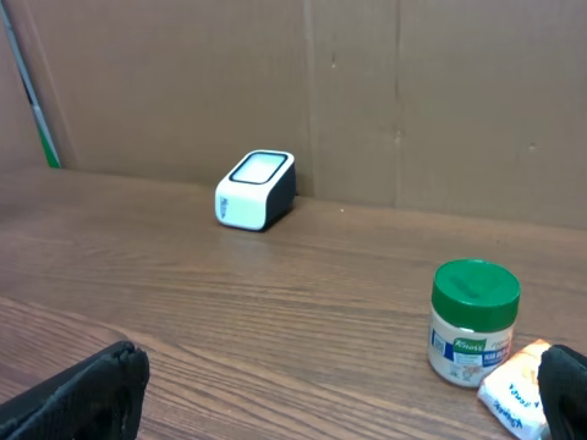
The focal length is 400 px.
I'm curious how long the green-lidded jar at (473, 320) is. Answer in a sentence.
The physical length of the green-lidded jar at (473, 320) comes to roughly 10.2 centimetres.
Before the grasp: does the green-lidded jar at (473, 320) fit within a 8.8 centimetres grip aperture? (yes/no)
Yes.
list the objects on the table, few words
jar, small packet, white and black device
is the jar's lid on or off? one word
on
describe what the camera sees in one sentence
A wooden tabletop with a green-lidded jar and a small white and orange packet on the right, a white and black device further back, a cardboard wall behind, and dark gripper fingers at the lower edges.
